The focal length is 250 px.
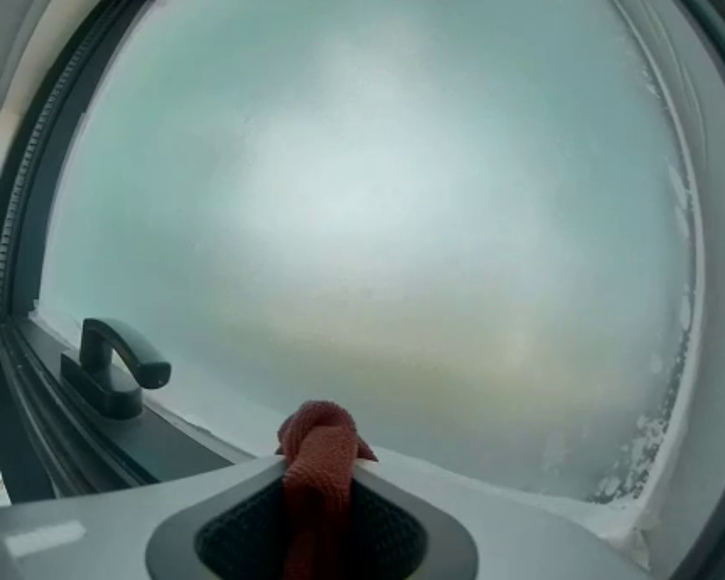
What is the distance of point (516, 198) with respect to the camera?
12.6cm

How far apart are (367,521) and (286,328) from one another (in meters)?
0.105

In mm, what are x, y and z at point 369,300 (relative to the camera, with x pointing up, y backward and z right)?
(-5, -134, 4)

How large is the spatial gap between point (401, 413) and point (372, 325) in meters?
0.049

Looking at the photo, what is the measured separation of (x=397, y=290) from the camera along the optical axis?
0.432ft

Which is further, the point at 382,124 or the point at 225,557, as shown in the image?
the point at 382,124

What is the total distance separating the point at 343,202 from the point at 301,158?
4.4 centimetres

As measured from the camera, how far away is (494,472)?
4.34 inches

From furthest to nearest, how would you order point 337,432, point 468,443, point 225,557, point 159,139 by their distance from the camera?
point 159,139 > point 468,443 > point 337,432 > point 225,557

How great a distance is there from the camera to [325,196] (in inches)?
5.71

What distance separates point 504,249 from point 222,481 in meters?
0.157

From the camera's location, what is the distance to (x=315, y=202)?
14.6 centimetres

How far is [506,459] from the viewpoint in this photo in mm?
110

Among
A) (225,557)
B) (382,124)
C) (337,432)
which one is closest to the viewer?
(225,557)

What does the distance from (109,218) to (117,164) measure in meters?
0.071

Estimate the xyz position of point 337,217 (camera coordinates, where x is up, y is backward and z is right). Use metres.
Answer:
(0.041, -0.142, -0.014)

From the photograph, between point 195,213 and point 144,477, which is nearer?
point 144,477

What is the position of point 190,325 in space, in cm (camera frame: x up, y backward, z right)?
(-2.2, -15.4, -12.2)

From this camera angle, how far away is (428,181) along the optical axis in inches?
5.32

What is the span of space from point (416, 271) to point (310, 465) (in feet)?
0.332

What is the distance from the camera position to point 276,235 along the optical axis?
0.148m

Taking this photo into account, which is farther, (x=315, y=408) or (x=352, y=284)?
(x=352, y=284)

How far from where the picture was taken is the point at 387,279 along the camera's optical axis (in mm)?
133
